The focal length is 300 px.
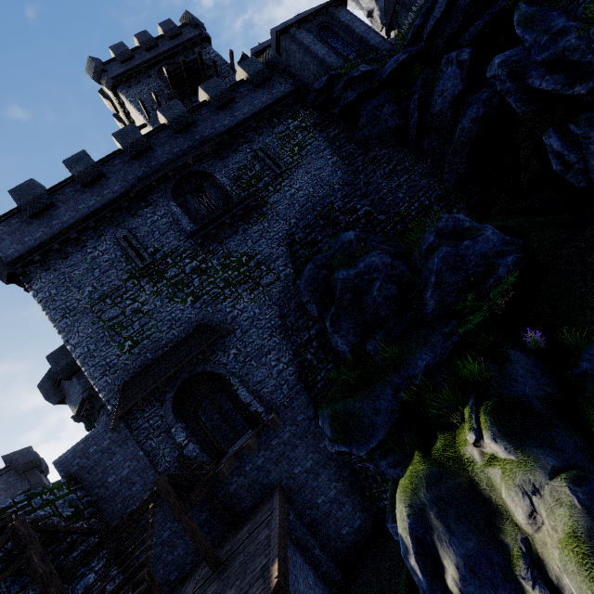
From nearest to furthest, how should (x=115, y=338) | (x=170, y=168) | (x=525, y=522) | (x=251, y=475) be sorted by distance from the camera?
(x=525, y=522) < (x=251, y=475) < (x=115, y=338) < (x=170, y=168)

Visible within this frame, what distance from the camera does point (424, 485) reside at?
267 inches

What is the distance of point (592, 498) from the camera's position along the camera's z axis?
514 centimetres

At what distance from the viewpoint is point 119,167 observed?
1677cm

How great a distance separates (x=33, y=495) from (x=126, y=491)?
3.16 metres

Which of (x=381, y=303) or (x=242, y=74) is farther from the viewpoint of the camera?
(x=242, y=74)

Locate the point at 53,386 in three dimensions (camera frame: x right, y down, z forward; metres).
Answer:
(-15.82, 5.81, 19.28)

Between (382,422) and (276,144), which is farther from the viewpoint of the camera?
(276,144)

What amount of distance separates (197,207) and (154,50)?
21.4 meters

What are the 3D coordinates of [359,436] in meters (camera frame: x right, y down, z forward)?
(1.90, 4.24, 9.02)

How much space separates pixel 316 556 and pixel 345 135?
2142 cm

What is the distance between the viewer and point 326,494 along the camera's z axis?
12.7 m

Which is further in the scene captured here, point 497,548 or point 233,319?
point 233,319

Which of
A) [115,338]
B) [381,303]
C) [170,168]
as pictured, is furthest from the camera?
[170,168]

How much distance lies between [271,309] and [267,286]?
1271 millimetres

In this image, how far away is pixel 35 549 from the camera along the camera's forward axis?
23.5 feet

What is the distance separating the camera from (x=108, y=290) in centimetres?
1502

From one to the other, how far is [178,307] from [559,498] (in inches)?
578

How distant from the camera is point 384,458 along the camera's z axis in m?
9.01

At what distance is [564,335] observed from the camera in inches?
316

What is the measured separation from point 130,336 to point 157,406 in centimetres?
361

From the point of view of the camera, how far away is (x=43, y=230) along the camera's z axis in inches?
606

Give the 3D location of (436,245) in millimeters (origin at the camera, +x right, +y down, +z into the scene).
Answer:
(5556, -2049, 11812)
